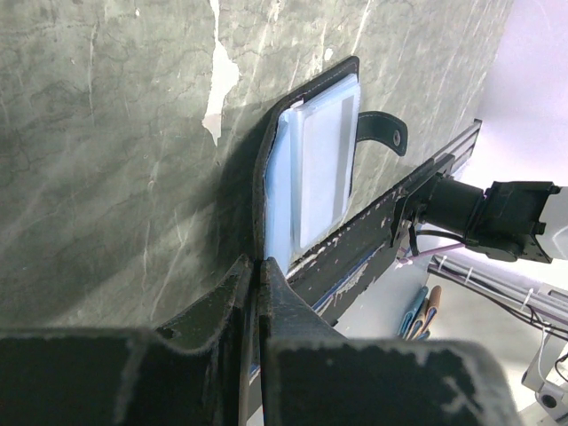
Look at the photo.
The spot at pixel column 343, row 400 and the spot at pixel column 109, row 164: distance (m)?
0.117 meters.
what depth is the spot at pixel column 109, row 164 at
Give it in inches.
4.9 inches.
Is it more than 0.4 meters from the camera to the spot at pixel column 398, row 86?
No.
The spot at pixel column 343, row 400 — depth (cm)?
3.1 centimeters.
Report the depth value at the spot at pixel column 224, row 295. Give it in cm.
9.8 centimeters.
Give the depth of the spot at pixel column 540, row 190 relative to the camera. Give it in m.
0.410 meters.
